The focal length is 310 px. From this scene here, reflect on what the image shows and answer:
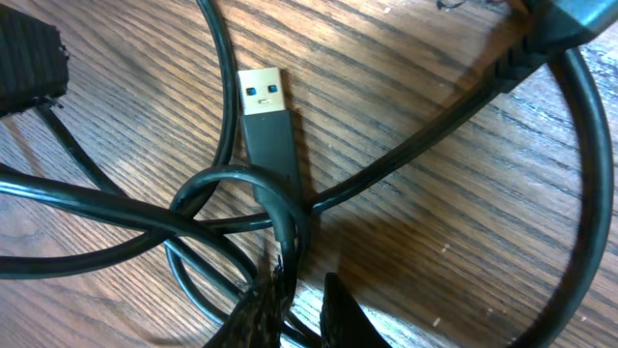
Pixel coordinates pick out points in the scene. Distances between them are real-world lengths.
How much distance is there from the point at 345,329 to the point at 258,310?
0.019 metres

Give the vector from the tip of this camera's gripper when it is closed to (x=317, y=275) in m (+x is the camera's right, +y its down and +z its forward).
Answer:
(0.004, -0.001, 0.008)

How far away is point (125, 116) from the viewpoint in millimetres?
124

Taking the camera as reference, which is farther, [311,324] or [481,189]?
[311,324]

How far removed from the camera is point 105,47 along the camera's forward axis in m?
0.122

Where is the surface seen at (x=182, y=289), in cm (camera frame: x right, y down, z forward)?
(-4.8, 4.6, 12.2)

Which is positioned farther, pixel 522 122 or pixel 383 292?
pixel 383 292

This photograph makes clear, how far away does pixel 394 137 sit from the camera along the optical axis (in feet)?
0.284

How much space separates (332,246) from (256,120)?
1.79 inches

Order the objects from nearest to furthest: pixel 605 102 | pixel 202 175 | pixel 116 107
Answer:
pixel 605 102 < pixel 202 175 < pixel 116 107

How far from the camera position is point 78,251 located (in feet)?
0.495

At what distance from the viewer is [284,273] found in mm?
97

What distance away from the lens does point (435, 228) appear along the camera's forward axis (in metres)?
0.086

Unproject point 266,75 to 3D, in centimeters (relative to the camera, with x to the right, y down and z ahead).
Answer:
(-1.2, -2.9, 9.3)

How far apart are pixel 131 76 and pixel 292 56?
68 mm

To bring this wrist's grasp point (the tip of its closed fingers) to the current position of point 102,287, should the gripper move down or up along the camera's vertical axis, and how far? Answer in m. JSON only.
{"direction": "down", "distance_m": 0.020}

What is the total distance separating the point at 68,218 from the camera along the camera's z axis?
149 mm

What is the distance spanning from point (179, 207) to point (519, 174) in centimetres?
9.6

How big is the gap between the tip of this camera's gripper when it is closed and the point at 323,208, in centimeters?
2.5

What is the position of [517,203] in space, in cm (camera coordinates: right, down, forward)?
(5.3, 0.8, 7.8)

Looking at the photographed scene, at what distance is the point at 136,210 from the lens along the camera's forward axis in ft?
0.269

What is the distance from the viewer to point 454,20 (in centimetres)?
7.6

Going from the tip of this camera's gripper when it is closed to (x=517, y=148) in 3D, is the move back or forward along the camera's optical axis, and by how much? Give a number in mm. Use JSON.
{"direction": "back", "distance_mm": 19}

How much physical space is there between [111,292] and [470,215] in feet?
0.514

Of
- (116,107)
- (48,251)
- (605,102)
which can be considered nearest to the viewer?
(605,102)

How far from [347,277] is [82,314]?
0.147 m

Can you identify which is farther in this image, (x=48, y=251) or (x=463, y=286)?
(x=48, y=251)
